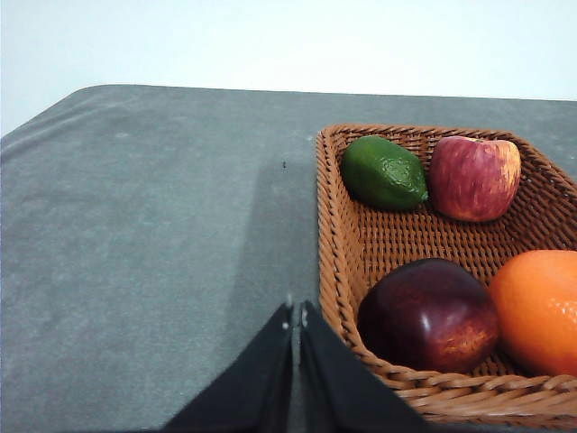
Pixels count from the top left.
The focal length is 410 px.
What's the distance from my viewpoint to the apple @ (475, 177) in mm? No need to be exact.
Approximately 321 mm.
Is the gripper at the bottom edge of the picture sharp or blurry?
Blurry
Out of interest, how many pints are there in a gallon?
8 pints
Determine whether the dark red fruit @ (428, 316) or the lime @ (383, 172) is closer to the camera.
The dark red fruit.
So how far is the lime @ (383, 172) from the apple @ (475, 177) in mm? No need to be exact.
Approximately 71 mm.
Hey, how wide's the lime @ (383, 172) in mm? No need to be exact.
Approximately 58 mm.
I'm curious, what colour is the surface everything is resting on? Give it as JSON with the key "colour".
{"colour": "grey"}
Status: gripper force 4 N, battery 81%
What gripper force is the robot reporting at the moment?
4 N
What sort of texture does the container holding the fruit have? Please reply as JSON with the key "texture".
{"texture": "woven"}
